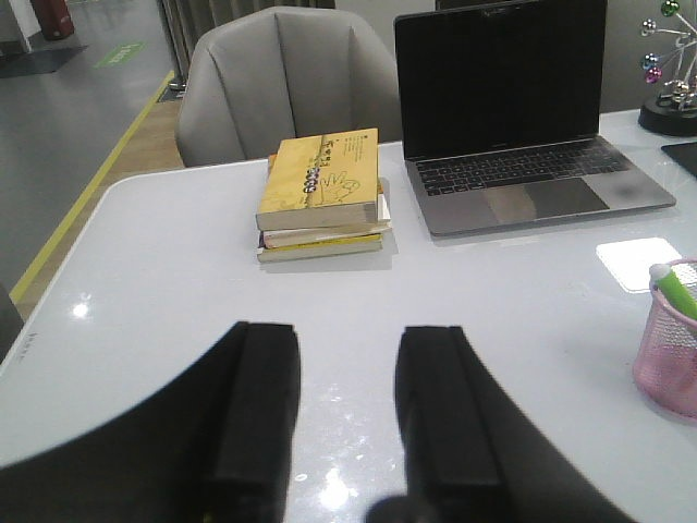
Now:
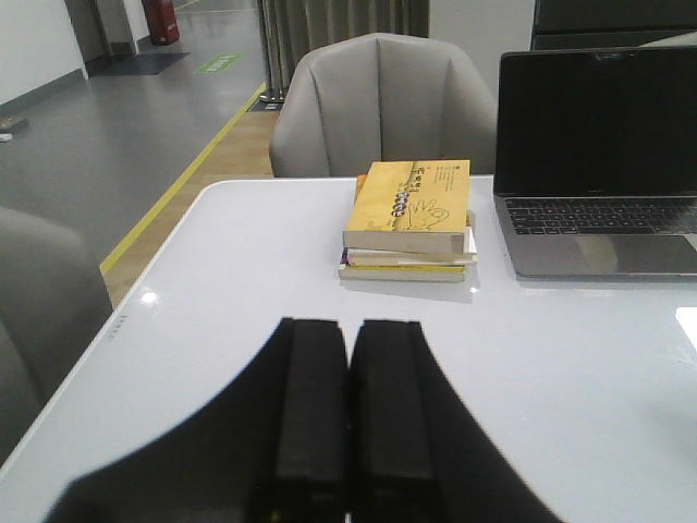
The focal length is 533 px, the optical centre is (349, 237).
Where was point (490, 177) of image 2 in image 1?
[399, 142]
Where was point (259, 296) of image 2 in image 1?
[177, 293]
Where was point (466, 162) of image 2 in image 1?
[374, 131]
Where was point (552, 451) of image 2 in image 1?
hidden
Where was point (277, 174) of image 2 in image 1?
[188, 164]
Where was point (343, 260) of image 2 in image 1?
[261, 244]
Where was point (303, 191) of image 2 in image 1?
[215, 178]
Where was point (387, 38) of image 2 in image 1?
[285, 11]
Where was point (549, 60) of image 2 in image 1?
[440, 20]
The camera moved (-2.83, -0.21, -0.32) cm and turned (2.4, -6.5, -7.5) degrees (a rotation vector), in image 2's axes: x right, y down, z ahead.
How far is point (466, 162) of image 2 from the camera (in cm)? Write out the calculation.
Same point in image 1: (374, 131)
Lens distortion: small
Corrected for the turn = (374, 131) rotated by (-2.4, 6.5, 7.5) degrees = (447, 161)
Parallax in x = 447 - 466 = -19 px
Pixels from centre = 447 - 349 = 98 px
Depth = (focal length * move right - pixels from centre * move ahead) / parallax = (533 * (-2.83) - 98 * (-0.32)) / (-19) = (-1508.39 - (-31.36)) / (-19) = -1477.03 / (-19) = 77.7 cm
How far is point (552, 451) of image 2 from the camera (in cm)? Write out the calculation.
Same point in image 1: hidden, so can't triangulate
Depth by eye: about 44.0 cm
